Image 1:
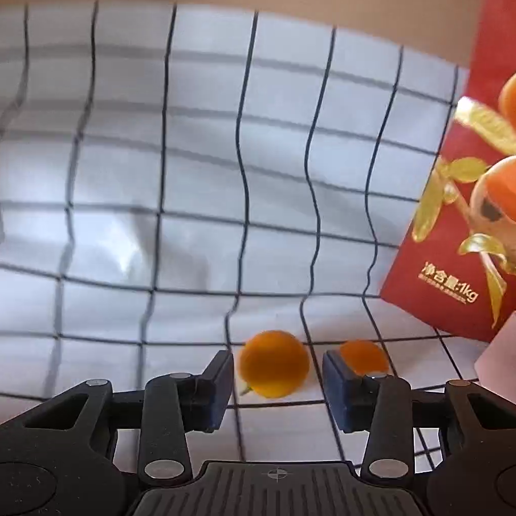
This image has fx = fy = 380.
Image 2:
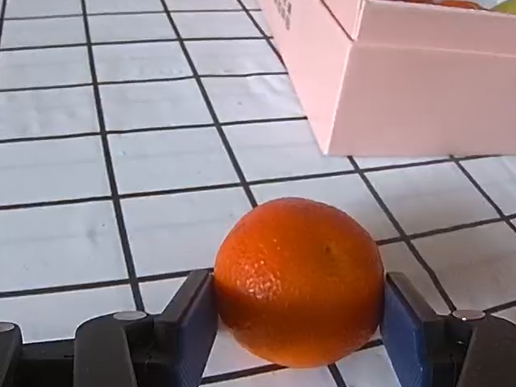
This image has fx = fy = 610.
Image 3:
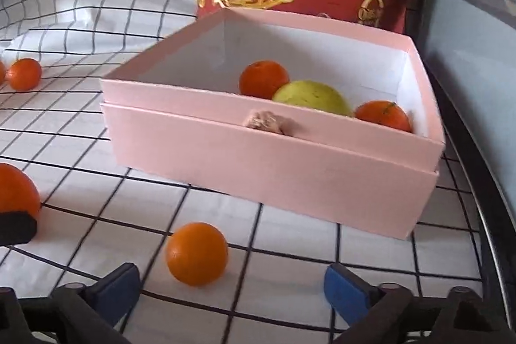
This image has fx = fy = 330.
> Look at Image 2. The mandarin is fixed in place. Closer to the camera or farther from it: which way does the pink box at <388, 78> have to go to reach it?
Closer
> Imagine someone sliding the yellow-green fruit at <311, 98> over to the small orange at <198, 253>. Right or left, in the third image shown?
Left
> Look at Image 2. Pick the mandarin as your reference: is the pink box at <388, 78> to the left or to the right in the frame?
Right
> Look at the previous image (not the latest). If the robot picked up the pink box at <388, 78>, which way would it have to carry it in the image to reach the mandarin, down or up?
Down
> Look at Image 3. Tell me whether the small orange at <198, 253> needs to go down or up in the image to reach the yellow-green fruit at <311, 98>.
Up
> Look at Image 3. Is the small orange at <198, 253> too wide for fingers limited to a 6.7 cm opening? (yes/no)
No
